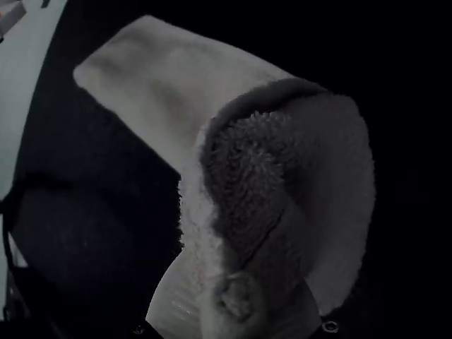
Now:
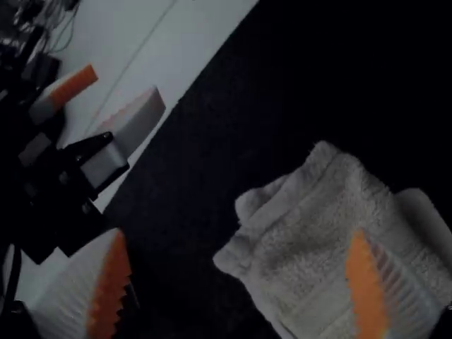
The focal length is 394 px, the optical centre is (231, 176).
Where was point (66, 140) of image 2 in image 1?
out of view
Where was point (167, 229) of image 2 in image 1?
[46, 138]
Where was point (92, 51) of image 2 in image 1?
out of view
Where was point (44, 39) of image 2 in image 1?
out of view
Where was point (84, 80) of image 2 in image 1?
out of view
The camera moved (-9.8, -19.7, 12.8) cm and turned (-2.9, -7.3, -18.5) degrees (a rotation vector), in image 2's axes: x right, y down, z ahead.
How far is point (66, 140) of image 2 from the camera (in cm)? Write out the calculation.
In image 1: out of view, so can't triangulate
Estimated depth ≈ 66.8 cm
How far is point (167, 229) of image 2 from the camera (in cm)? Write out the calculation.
In image 1: (46, 138)
Lens distortion: too large to triangulate
Estimated depth ≈ 37.6 cm
